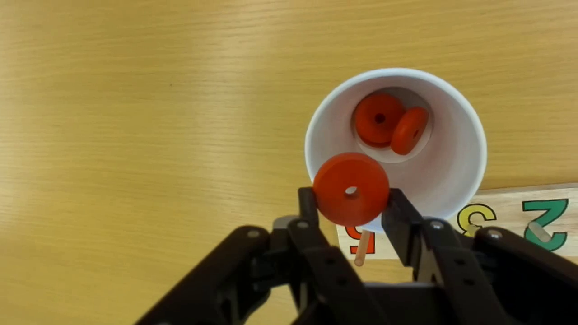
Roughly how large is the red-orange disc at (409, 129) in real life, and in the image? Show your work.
True size ≈ 3.5 cm
Opposite edges: (397, 153), (421, 107)
Apparent size = √((421 − 397)² + (153 − 107)²) = 52 px
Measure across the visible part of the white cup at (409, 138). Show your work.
True size ≈ 8.6 cm
Opposite edges: (316, 110), (486, 162)
Apparent size = √((486 − 316)² + (162 − 110)²) = 178 px
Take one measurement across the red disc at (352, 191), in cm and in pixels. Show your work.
True size ≈ 3.7 cm
Opposite edges: (342, 153), (361, 224)
Apparent size = √((361 − 342)² + (224 − 153)²) = 73 px
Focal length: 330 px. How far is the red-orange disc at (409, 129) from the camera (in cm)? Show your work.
Depth = focal length × true size / apparent size = 330 × 3.5 / 52 = 22.2 cm
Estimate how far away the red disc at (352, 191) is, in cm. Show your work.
Depth = focal length × true size / apparent size = 330 × 3.7 / 73 = 16.7 cm
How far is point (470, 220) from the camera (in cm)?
26.1
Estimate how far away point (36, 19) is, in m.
0.354
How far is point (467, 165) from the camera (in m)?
0.172
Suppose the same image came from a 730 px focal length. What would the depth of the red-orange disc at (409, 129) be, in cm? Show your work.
Depth = focal length × true size / apparent size = 730 × 3.5 / 52 = 49.1 cm
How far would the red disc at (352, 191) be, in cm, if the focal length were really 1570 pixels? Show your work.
Depth = focal length × true size / apparent size = 1570 × 3.7 / 73 = 79.6 cm
